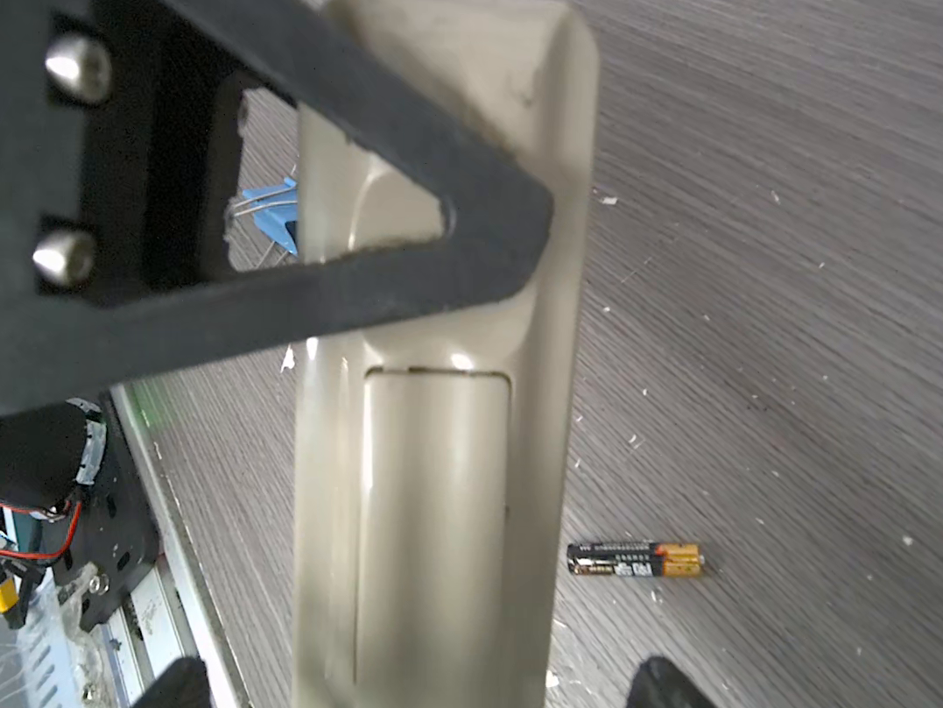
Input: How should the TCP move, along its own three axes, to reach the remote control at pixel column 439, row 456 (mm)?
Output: right 4 millimetres / up 30 millimetres / forward 17 millimetres
